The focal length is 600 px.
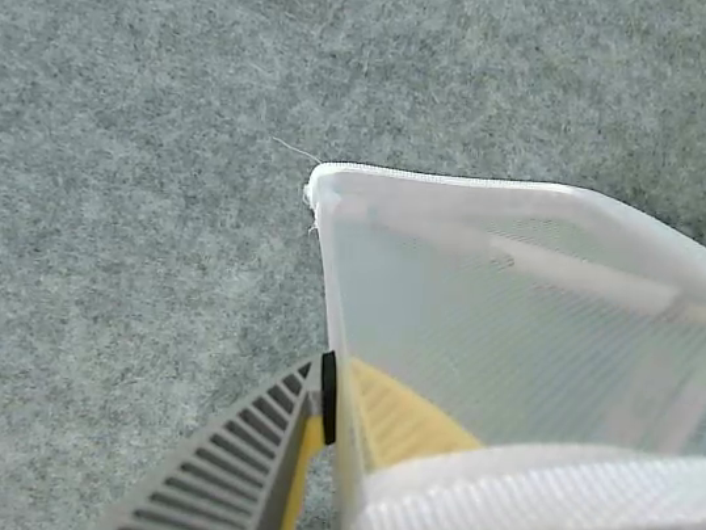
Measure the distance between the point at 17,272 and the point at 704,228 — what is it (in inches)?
11.73

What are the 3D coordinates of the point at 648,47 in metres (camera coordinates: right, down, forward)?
(0.130, -0.095, 0.262)

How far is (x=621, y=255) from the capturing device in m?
0.20

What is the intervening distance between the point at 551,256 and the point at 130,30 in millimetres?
186

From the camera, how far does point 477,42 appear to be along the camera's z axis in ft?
0.84

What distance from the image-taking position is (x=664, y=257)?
20.2 centimetres

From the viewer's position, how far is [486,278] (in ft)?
0.63

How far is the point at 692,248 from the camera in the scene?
22.7cm

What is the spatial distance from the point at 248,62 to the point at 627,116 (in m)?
0.17

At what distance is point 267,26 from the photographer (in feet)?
0.81

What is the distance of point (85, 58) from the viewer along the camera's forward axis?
0.798ft

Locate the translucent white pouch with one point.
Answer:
(524,308)

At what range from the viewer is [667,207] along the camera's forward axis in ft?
0.88

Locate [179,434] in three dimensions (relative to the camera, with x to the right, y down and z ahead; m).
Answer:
(-0.074, 0.072, 0.254)

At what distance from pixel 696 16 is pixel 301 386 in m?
0.27

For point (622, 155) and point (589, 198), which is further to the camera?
point (622, 155)
